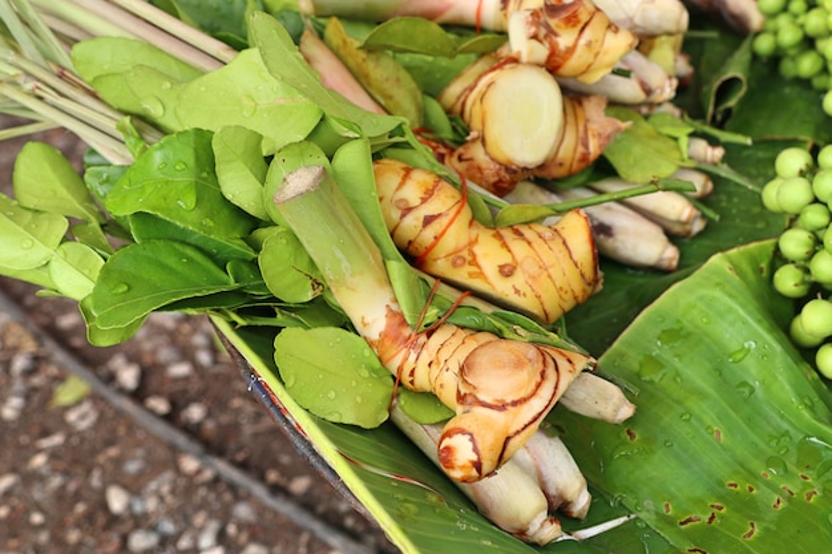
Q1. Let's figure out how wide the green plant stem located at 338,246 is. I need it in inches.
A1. 0.9in

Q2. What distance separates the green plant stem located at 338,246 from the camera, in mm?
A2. 501mm

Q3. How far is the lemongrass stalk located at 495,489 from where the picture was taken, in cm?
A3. 50.3cm

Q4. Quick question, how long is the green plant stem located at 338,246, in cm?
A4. 6.4cm

